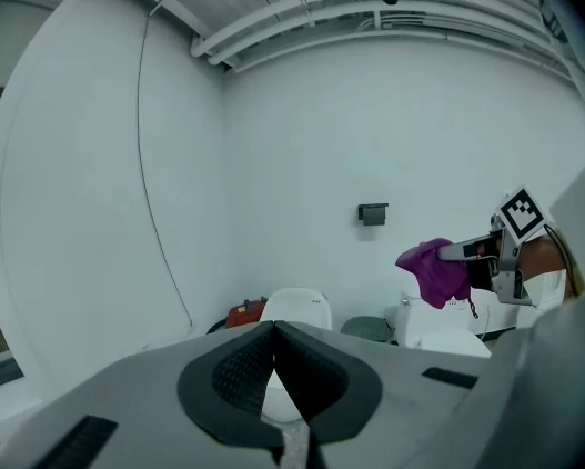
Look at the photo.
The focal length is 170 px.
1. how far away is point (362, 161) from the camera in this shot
approx. 1.09 m
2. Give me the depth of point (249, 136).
approx. 1.31 m
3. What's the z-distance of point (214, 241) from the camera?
approx. 1.22 m
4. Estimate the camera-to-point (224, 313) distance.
approx. 1.25 m
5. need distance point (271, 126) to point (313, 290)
approx. 1.29 m
